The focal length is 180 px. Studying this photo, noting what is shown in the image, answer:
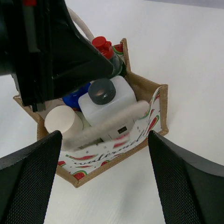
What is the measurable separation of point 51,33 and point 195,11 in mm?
541

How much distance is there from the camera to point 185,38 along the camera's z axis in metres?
0.483

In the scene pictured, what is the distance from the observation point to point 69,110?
0.265 meters

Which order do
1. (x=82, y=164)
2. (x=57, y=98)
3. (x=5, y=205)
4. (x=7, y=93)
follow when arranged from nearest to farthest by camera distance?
1. (x=5, y=205)
2. (x=57, y=98)
3. (x=82, y=164)
4. (x=7, y=93)

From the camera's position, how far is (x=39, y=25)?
0.371ft

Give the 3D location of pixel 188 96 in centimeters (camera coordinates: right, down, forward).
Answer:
(16.4, -3.3, 39.5)

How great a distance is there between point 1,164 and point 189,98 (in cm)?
38.4

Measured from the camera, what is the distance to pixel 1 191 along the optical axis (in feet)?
0.213

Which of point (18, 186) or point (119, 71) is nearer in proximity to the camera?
point (18, 186)

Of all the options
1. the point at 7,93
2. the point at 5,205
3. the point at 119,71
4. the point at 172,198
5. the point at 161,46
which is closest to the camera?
the point at 5,205

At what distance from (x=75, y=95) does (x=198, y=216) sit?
24.5cm

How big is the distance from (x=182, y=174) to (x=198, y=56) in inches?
16.98

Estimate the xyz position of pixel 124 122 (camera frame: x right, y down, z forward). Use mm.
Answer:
(17, 14, 249)

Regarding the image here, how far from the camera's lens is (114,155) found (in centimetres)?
32.6

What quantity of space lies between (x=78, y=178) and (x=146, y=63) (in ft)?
1.047

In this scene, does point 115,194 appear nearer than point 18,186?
No

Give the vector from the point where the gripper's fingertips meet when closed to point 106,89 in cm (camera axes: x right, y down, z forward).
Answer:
(-0.1, -4.7, 8.7)

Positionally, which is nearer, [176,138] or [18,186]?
[18,186]

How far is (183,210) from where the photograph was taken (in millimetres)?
85

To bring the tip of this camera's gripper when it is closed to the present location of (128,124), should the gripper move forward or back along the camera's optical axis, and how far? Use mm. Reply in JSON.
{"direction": "forward", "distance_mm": 109}

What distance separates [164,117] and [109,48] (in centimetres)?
15.5

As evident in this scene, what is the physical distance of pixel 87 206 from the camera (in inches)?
12.96

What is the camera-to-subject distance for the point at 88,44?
16.0 centimetres

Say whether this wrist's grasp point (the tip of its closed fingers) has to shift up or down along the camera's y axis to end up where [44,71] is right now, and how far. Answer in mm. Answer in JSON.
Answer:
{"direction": "up", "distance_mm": 48}

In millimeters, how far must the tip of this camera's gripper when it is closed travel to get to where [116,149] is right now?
153

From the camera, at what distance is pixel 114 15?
60.6cm

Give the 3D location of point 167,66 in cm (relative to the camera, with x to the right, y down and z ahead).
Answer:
(13.6, -11.1, 44.9)
